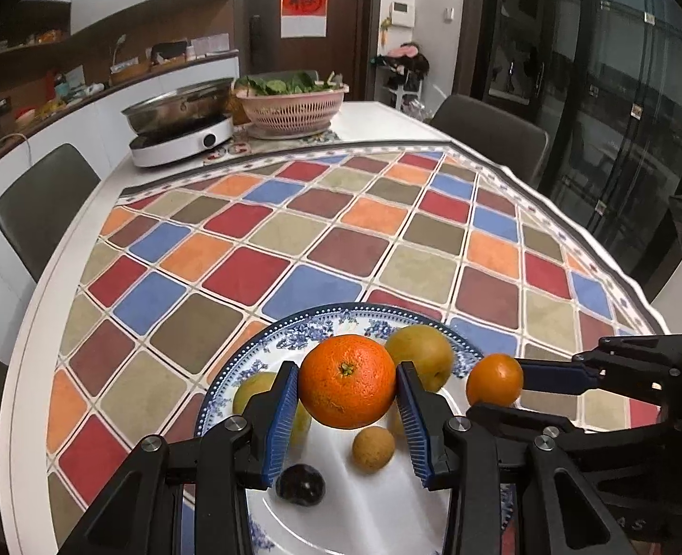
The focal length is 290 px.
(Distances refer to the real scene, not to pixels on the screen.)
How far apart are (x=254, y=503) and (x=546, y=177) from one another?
63.25 inches

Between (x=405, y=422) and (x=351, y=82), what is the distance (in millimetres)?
2423

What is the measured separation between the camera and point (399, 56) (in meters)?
1.54

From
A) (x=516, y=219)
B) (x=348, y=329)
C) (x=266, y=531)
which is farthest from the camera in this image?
(x=516, y=219)

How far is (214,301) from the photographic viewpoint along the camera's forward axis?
251mm

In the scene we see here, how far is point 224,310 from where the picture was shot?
0.798ft

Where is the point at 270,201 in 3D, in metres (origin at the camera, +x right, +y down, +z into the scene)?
(-0.095, -0.102, 0.376)

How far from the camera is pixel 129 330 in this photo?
22.2 cm

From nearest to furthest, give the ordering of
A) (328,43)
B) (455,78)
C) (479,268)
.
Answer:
(479,268), (455,78), (328,43)

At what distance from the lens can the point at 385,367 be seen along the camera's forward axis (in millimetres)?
106

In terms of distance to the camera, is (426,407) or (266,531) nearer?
(426,407)

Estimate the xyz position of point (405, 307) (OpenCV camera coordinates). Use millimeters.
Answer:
(56, 26, 250)

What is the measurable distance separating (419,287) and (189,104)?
1.697ft

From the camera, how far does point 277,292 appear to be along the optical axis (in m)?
0.26

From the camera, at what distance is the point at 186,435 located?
0.531ft

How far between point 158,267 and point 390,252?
0.26m

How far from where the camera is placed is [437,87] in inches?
62.73

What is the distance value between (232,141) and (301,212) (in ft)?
1.25

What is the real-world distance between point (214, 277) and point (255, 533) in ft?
0.75

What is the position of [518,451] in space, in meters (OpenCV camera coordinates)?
(0.051, 0.049, 0.062)

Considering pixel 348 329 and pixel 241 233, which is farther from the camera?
pixel 241 233

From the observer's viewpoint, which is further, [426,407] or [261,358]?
[261,358]

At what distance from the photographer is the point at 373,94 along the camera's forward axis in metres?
1.89
